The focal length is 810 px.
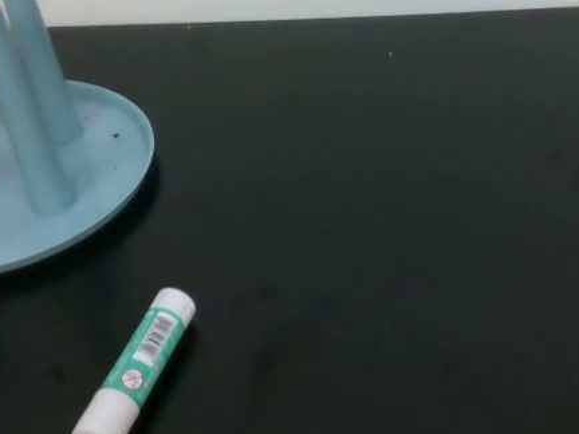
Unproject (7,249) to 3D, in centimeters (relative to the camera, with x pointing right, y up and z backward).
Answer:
(-12.2, -1.4, -35.9)

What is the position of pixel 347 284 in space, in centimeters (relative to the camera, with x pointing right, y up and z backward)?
(2.4, -2.8, -33.8)

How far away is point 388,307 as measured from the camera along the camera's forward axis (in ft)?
1.075

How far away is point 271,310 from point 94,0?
0.288m

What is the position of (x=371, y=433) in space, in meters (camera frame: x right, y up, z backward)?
(0.029, -0.076, -0.285)

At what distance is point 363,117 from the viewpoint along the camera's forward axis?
16.88 inches

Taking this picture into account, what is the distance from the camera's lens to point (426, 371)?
303mm

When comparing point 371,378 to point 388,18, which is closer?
point 371,378

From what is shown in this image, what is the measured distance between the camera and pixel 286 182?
39.1 cm

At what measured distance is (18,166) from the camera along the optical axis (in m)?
0.401

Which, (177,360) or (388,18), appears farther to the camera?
(388,18)

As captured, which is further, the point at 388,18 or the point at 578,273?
the point at 388,18

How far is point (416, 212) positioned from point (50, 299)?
0.164m

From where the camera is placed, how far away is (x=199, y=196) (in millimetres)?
386

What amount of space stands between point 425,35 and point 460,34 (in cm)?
2.1

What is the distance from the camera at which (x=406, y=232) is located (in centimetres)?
36.0

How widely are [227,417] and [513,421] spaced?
0.334 ft

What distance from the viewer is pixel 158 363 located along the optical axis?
0.297 meters

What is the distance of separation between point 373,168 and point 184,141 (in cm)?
10.0

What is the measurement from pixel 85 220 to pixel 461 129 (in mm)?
193

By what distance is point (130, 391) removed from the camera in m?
0.286
